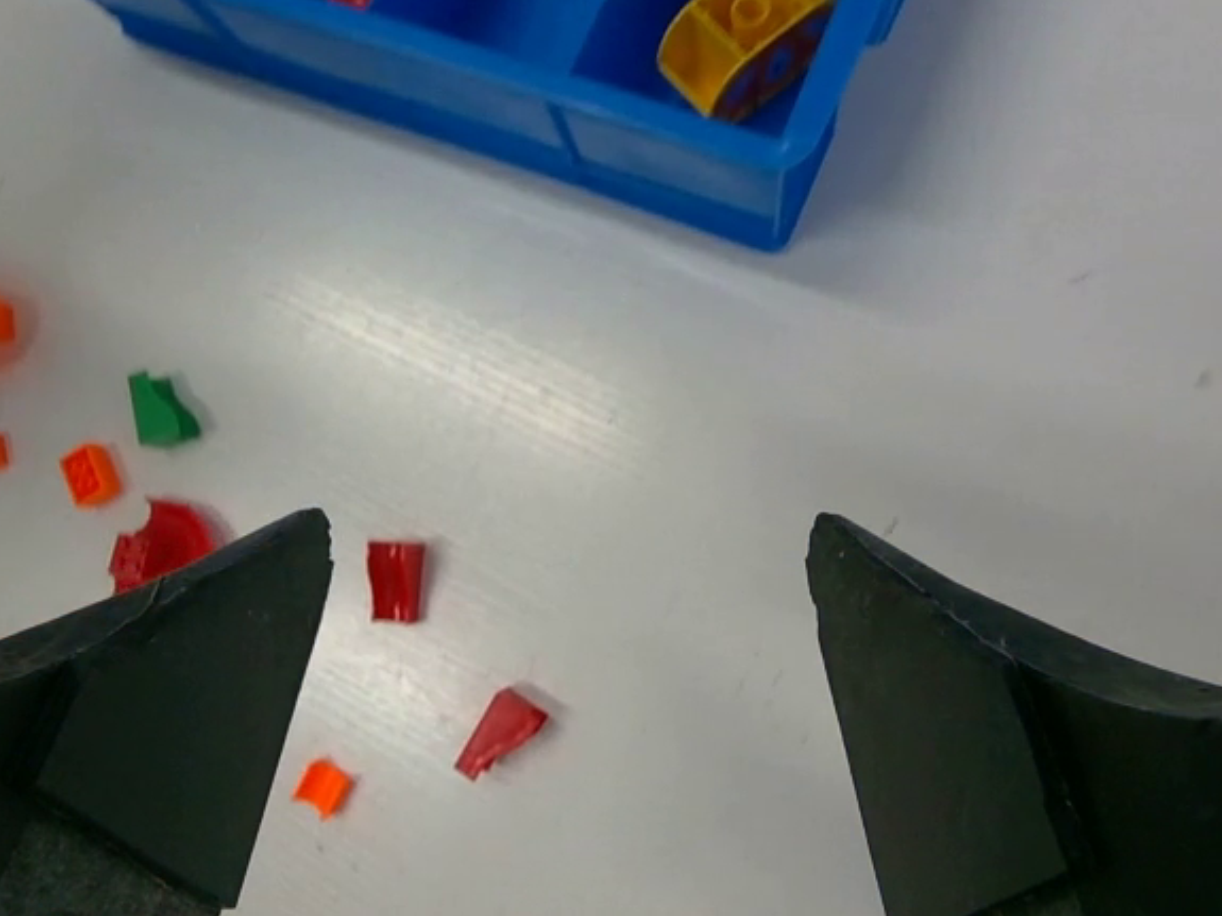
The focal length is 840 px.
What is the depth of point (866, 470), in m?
0.308
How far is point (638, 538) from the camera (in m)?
0.320
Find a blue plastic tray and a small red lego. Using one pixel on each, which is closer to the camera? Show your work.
Blue plastic tray: at (519, 64), depth ≈ 26.4 cm
Small red lego: at (515, 719), depth ≈ 30.5 cm
Compare the depths: 26.4 < 30.5
Closer: blue plastic tray
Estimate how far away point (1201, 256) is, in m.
0.298
